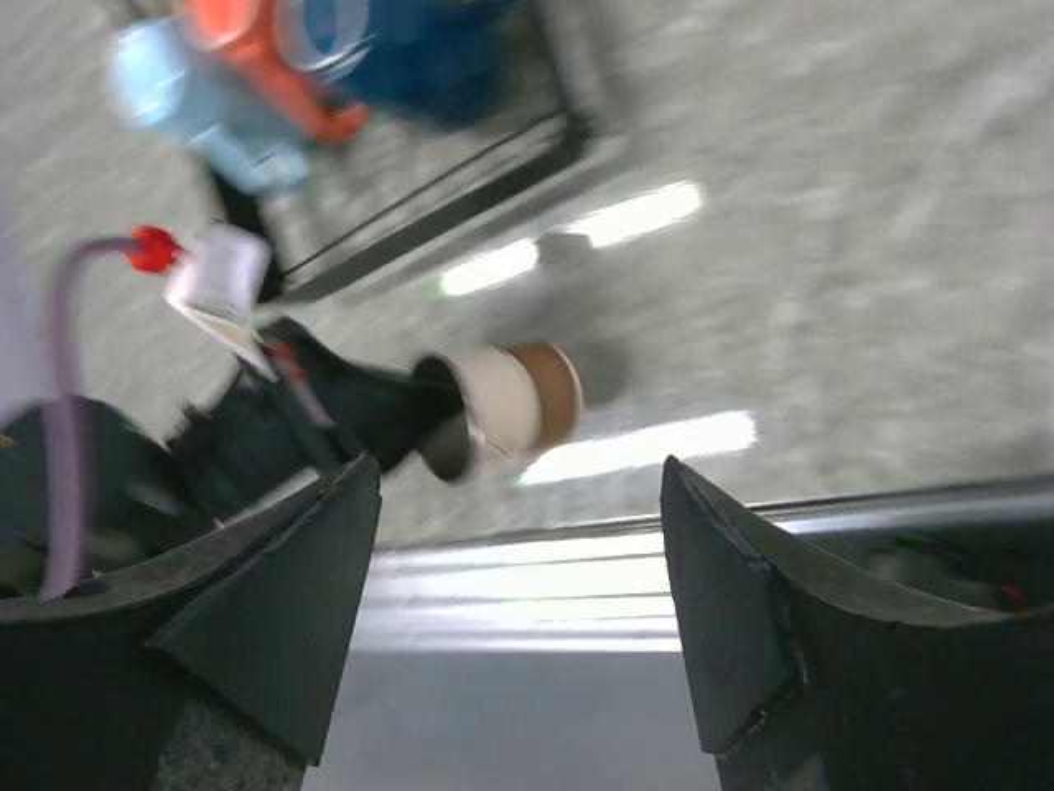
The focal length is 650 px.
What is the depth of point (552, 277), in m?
0.444
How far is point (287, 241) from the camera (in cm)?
55.6
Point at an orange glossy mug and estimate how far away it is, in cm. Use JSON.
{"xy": [228, 28], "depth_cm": 36.5}
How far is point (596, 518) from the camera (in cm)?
46.7
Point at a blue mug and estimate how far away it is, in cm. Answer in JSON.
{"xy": [170, 89], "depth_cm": 39.2}
